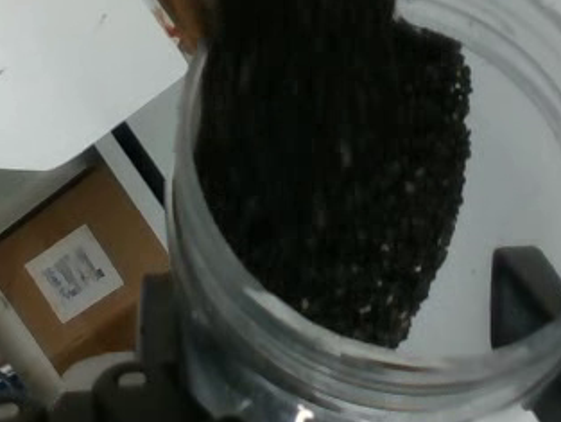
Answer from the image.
The nearer to the camera, of point (124, 286) and point (25, 140), is point (25, 140).
From where the picture was taken, point (8, 207) is about one hundred thirty-one centimetres away.
Depth-wise, of point (6, 15) and point (77, 189), the nearer is point (6, 15).
The distance between the lens and point (56, 288) is one hundred forty-four centimetres.
The distance from the camera to point (24, 306) is one hundred forty-four centimetres.
